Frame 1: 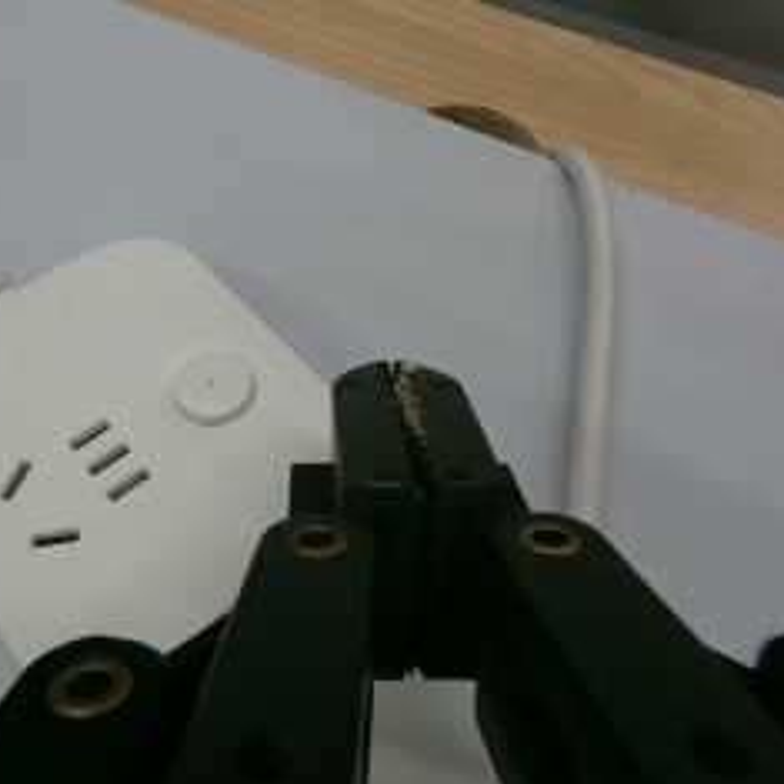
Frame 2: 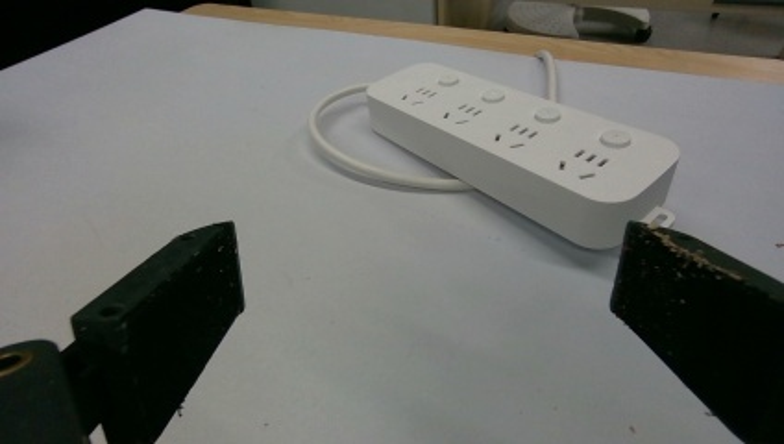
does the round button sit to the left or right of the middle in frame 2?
right
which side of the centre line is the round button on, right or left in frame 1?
left
